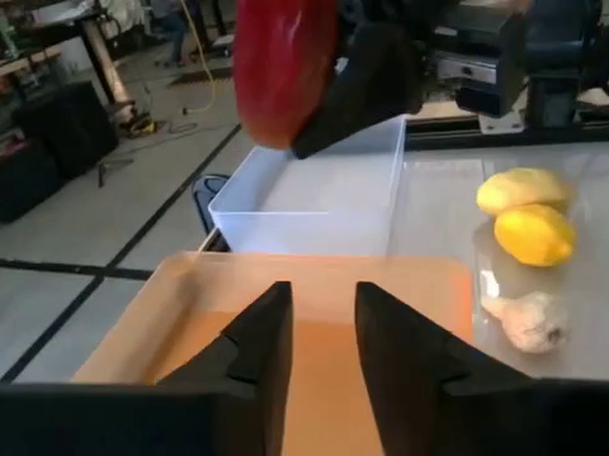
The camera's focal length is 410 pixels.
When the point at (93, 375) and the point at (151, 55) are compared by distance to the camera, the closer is the point at (93, 375).
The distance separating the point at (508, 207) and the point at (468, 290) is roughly 14 centimetres.
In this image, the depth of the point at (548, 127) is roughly 52 centimetres.
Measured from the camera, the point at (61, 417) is 3 centimetres away.
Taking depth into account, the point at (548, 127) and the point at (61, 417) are 60 centimetres apart.
